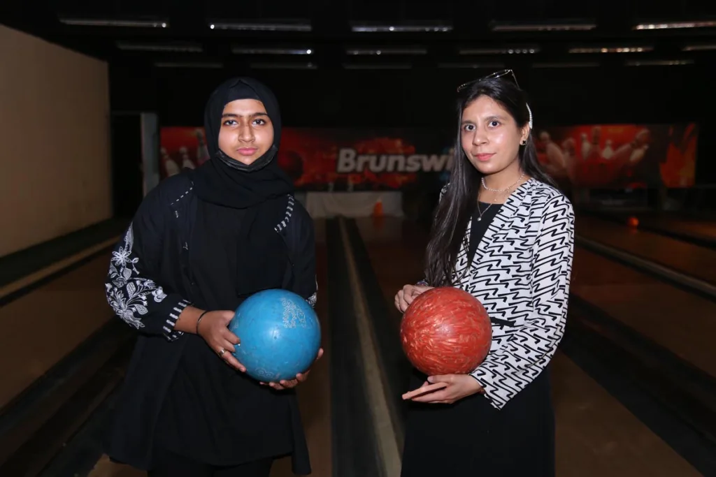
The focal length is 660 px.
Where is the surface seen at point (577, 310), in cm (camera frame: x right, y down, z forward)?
(165, 54, 497)

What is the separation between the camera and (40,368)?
3.51 meters

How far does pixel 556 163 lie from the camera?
10992 millimetres

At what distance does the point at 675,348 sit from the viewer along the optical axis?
3.98m

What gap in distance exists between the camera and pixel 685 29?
727 cm

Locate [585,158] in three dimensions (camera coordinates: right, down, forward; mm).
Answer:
(3812, -1335, 11023)

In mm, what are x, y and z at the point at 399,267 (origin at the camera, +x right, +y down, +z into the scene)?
(413, 285, 6539)

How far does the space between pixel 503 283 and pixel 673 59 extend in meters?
11.0

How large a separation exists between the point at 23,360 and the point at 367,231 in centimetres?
590

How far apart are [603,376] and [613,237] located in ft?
16.5

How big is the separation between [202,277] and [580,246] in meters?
7.06

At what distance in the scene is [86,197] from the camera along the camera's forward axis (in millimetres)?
9094

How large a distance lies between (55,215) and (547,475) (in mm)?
7820

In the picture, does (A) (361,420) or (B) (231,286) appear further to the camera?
(A) (361,420)

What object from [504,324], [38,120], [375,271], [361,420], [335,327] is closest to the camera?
[504,324]

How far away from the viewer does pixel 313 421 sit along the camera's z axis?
3.05 m

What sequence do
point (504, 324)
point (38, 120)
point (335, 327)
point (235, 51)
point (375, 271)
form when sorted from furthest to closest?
point (235, 51) > point (38, 120) > point (375, 271) > point (335, 327) > point (504, 324)

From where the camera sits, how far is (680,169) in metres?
11.1

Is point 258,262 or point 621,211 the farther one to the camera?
point 621,211

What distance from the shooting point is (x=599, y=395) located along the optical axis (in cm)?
335

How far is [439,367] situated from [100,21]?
665 cm

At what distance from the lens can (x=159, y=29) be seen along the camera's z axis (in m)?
7.09

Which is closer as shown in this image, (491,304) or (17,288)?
(491,304)
